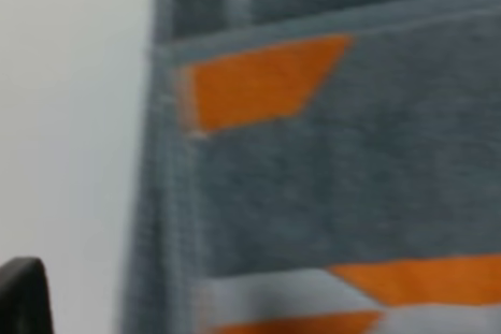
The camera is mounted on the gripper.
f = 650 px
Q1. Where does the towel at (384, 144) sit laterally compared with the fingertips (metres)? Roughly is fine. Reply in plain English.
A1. Best guess: 0.03 meters to the right.

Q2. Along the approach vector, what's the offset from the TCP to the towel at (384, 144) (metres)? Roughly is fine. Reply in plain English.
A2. 0.09 meters from the fingertips.

